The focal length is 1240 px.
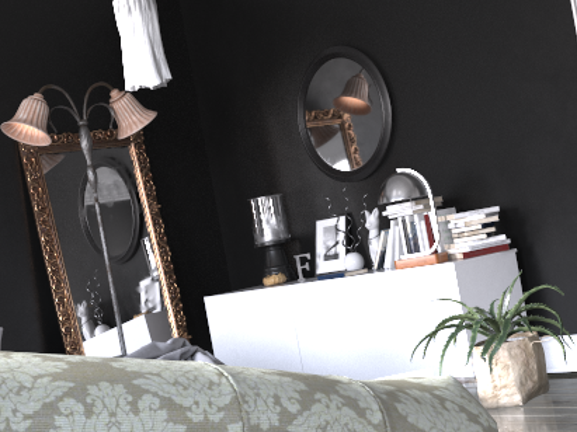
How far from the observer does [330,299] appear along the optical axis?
25.6 feet

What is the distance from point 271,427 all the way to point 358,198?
7028 mm

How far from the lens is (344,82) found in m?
8.37

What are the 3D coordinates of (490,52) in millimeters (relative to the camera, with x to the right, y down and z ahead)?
(1216, -985, 7423)

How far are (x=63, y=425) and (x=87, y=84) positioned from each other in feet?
26.0

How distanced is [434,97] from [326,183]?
120 cm

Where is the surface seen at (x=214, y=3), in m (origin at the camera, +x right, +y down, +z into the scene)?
(-0.55, -1.59, 9.37)

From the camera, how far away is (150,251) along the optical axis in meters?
9.09

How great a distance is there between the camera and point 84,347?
860 cm

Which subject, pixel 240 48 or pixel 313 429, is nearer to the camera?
pixel 313 429

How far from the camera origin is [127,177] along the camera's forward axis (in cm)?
910

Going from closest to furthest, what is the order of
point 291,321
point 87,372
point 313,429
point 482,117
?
1. point 87,372
2. point 313,429
3. point 482,117
4. point 291,321

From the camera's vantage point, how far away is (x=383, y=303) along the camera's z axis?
744 centimetres

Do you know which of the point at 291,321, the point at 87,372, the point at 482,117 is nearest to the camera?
the point at 87,372

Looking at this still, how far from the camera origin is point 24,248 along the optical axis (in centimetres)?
857

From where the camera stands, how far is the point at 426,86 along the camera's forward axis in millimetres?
7854

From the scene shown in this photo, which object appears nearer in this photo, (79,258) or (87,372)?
(87,372)

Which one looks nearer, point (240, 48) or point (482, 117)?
point (482, 117)

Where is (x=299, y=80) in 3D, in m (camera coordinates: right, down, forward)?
(0.08, -0.95, 8.75)

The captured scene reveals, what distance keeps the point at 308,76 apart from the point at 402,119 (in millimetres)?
886

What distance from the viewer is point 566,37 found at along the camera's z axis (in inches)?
275

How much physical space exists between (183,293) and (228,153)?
1.11 meters

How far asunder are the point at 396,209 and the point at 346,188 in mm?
902
